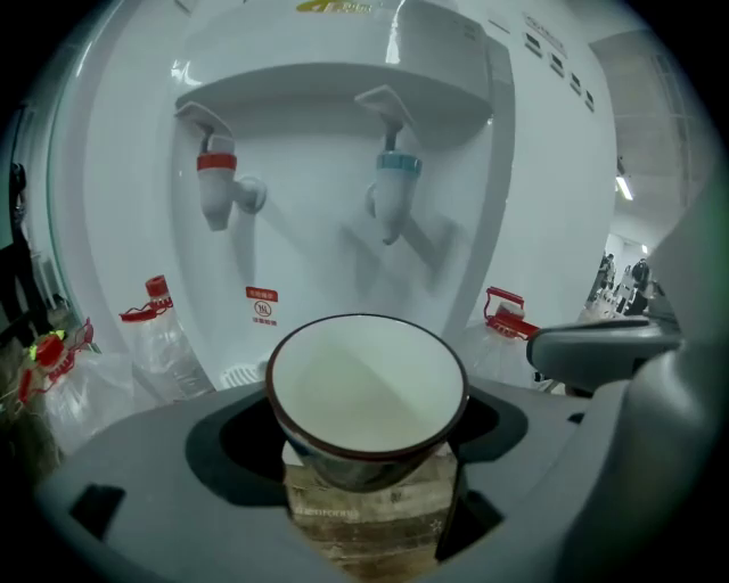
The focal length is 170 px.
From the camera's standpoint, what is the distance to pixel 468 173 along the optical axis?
0.10 meters

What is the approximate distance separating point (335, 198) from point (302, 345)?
0.10m

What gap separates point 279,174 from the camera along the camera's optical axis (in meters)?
0.09

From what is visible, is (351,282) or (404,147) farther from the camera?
(351,282)

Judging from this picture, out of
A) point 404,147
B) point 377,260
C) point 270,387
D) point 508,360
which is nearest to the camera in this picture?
point 270,387

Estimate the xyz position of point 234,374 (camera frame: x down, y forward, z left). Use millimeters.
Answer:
(106, 177, 169)

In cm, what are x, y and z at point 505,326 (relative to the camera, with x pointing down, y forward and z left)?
(7.3, 30.0, -29.4)

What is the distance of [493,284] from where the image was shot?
1.446 feet

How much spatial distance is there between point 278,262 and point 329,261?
43mm

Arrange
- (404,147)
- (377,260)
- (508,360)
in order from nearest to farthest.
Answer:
(404,147) → (377,260) → (508,360)

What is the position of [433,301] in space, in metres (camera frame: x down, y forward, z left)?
(0.008, 0.142, -0.059)

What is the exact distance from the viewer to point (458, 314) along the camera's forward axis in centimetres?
13.8

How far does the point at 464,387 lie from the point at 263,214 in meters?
0.16

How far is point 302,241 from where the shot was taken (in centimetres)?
12.3

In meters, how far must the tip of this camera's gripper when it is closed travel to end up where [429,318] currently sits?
0.07

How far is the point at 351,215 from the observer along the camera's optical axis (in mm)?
116

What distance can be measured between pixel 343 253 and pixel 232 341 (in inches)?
6.27

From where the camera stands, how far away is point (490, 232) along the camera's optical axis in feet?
0.36

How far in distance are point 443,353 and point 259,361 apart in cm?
19.9

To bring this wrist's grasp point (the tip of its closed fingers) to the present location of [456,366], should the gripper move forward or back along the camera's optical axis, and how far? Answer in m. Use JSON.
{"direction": "back", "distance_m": 0.032}

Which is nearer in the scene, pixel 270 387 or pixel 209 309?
pixel 270 387

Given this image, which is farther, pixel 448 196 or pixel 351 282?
pixel 351 282

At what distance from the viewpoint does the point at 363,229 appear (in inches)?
4.82

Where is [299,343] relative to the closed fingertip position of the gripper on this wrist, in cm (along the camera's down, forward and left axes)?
(-2.5, -2.0, 4.5)

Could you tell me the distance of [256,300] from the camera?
14.4 cm

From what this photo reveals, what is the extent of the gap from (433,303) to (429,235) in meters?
0.06

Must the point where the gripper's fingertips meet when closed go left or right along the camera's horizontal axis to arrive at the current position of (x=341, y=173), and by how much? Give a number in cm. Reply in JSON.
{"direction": "left", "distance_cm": 2.4}
